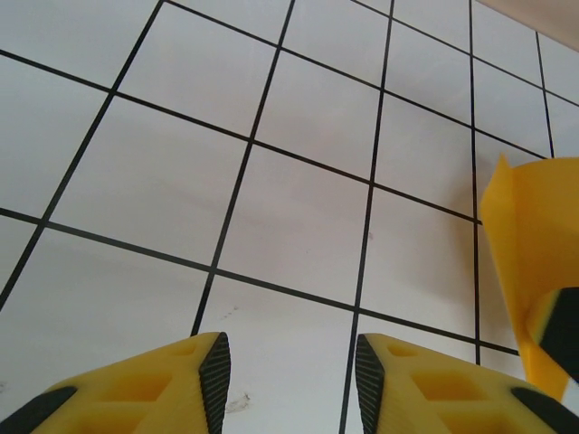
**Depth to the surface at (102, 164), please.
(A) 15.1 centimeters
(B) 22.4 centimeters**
B

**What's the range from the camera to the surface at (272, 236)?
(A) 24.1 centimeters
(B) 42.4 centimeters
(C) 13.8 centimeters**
A

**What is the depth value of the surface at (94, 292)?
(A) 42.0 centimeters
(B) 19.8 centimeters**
B

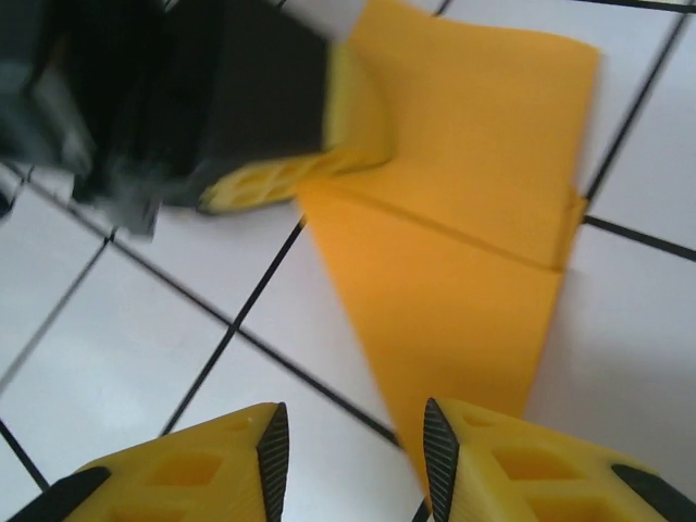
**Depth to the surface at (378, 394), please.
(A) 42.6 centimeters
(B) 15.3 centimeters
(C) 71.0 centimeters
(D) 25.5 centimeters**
B

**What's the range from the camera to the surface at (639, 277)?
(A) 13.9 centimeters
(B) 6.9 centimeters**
A

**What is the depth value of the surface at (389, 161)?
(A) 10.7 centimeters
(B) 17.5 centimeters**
B

